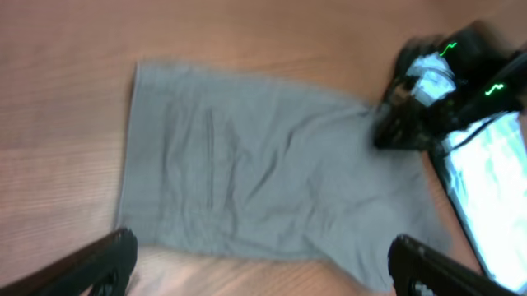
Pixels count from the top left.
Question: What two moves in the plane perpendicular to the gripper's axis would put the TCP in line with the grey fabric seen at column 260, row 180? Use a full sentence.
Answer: Aligning the claw with the grey fabric seen at column 260, row 180 in the tool frame takes 0.2 in to the left and 5.1 in down.

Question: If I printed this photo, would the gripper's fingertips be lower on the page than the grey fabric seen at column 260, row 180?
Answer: Yes.

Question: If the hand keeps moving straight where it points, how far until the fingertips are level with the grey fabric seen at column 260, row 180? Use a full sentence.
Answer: The forward distance from the fingertips along the approach axis to the grey fabric seen at column 260, row 180 is 9.5 in.

